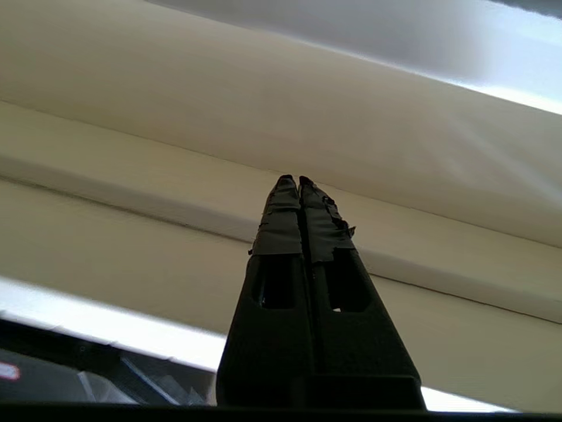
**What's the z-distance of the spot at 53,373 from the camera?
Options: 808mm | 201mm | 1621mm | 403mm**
403mm

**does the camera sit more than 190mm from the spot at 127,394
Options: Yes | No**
Yes

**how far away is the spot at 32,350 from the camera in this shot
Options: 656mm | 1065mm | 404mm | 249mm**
404mm

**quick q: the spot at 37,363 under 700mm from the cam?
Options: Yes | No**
Yes

